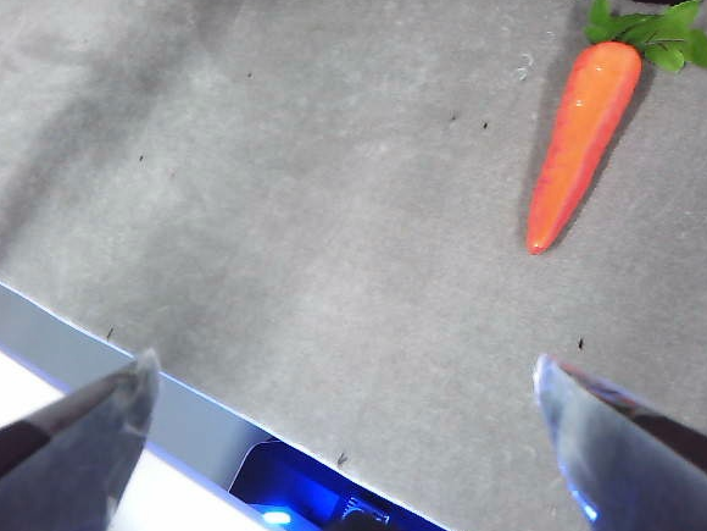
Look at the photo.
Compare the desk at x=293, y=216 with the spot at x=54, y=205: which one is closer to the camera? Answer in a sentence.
The desk at x=293, y=216 and the spot at x=54, y=205 differ in depth, and the closer of them is the desk at x=293, y=216.

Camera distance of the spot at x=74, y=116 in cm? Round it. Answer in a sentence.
The spot at x=74, y=116 lies at roughly 53 cm from the camera.

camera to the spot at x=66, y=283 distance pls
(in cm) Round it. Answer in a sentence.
The photo places the spot at x=66, y=283 at a depth of 47 cm.

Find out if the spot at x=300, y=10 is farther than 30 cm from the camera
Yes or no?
Yes

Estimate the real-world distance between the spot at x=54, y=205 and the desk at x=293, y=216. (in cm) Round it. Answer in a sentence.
The distance separating the spot at x=54, y=205 and the desk at x=293, y=216 is roughly 24 cm.

